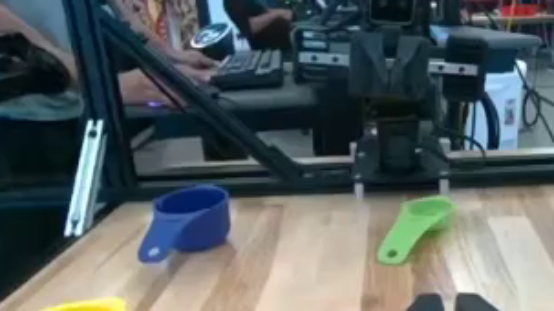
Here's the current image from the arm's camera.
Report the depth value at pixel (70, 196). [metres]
Around 0.825 metres.
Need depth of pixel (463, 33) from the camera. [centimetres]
Maybe 58.6 centimetres.
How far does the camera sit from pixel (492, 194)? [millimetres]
Approximately 696 millimetres.
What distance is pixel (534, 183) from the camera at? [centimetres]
72.3 centimetres or so.
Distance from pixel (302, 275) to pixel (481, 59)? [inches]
Best guess: 10.7 inches.
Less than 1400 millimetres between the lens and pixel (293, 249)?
yes
